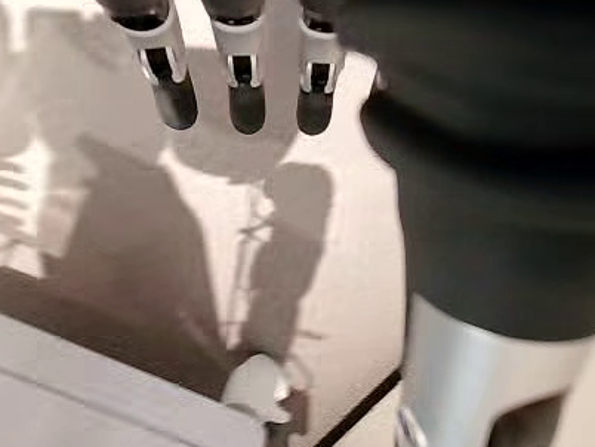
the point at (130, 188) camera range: 66.9 cm
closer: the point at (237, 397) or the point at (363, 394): the point at (237, 397)
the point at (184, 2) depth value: 58.3 cm
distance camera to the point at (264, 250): 70.2 cm
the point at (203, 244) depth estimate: 70.0 cm
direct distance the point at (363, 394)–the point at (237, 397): 24.9 cm
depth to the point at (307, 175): 65.9 cm
